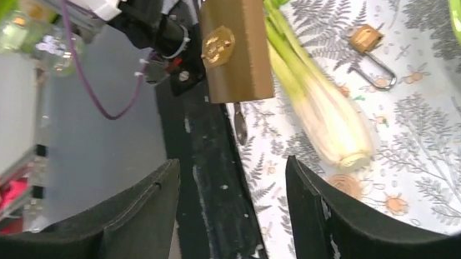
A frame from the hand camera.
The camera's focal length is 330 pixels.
Question: Along the line the hand is pointing, how far ahead of the fingertips does the brass padlock located at 233,27 lie? Roughly is fine.
Answer: Roughly 0.03m

Question: Verify: TCP axis passes within 0.02m of the brass padlock located at 233,27.
Answer: No

